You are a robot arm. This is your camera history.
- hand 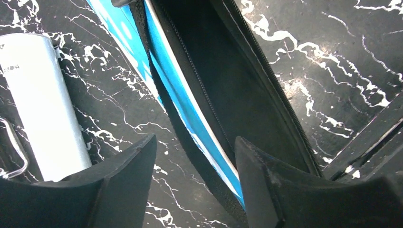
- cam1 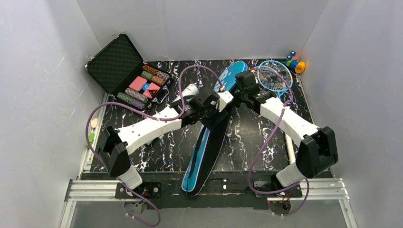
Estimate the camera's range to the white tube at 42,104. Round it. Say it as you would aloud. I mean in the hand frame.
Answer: twenty-eight centimetres
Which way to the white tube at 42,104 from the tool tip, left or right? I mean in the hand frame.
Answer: left
